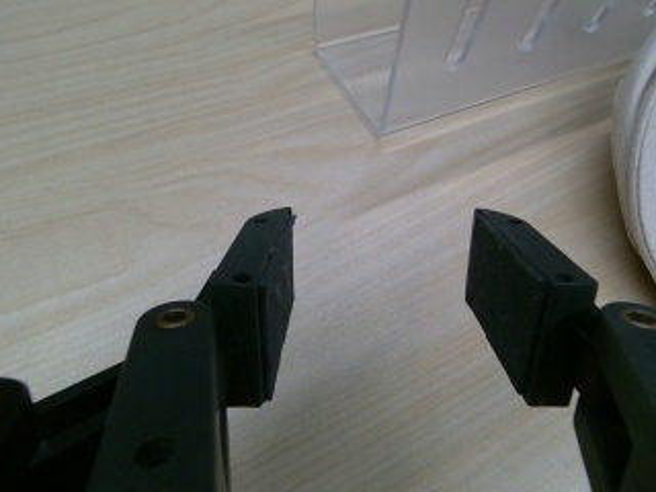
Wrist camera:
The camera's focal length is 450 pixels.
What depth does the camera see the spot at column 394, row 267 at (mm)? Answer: 156 mm
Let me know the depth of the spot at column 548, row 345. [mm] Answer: 77 mm
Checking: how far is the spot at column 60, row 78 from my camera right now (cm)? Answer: 19.4 cm
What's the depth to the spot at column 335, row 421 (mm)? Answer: 129 mm
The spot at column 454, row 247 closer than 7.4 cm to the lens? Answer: no
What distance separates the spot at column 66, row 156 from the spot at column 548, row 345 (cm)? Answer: 17.5 cm
